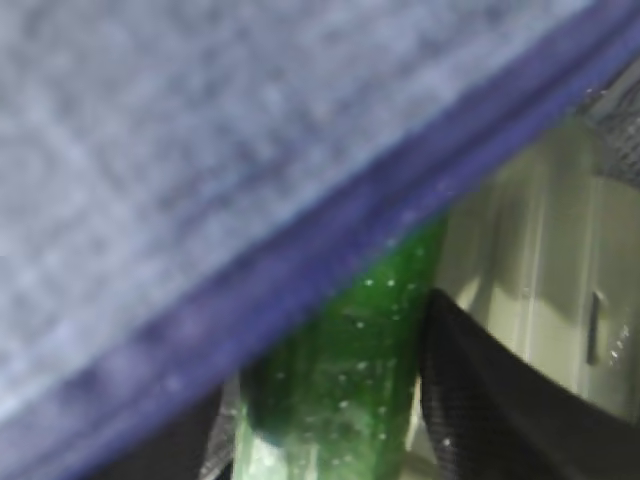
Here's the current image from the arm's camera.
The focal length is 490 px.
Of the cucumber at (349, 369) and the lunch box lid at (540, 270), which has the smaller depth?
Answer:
the cucumber
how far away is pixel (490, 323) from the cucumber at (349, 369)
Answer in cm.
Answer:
6.5 cm
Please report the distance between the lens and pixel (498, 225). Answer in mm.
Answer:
138 mm
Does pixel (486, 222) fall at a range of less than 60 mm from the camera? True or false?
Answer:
false
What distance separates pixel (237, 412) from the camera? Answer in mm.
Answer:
104 mm
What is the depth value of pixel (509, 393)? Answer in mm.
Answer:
76 mm
